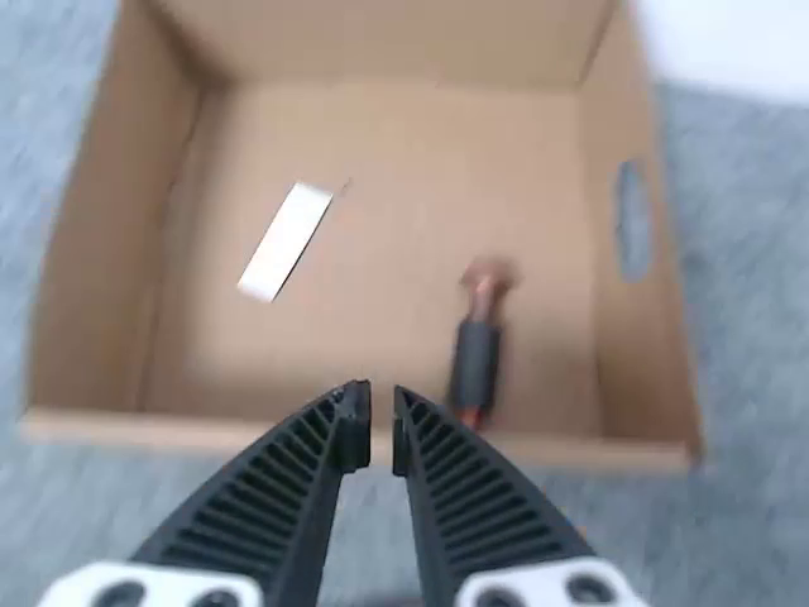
1. What's the actual width across the white label?
0.019 m
2. I'm curious how long the white label is.
0.055 m
